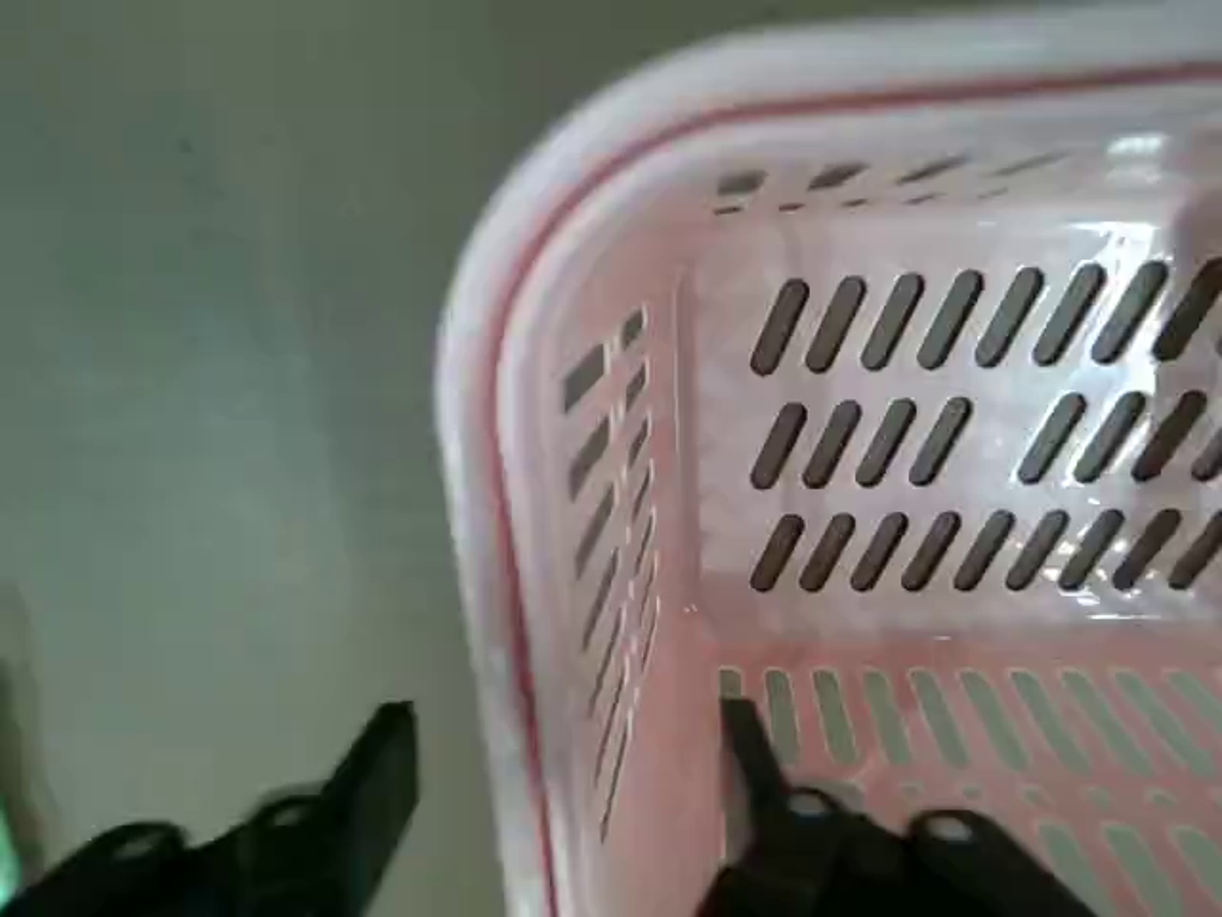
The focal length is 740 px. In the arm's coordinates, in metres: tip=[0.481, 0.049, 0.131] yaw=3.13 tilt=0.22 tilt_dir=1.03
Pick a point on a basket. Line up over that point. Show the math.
Basket: at (829, 371)
Where the gripper would land: (572, 720)
Offset right in the picture ≈ 0.068 m
Offset up in the picture ≈ 0.053 m
Picture right, in the arm's axes = (cos(yaw), sin(yaw)) = (cos(3.13), sin(3.13)) = (-1.000, 0.012)
Picture up, in the arm's axes = (-sin(yaw), cos(yaw)) = (-0.012, -1.000)
Move = offset right * picture right + offset up * picture up = 0.068 * (-1.000, 0.012) + 0.053 * (-0.012, -1.000) = (-0.069, -0.052) m
Goal = tip + move = (0.481, 0.049) + (-0.069, -0.052) = (0.412, -0.003) m
Distance to move = sqrt((-0.069)^2 + (-0.052)^2) = 0.086 m
Lined up to begin with (within 0.02 m)? 0.086 >= 0.02, so no
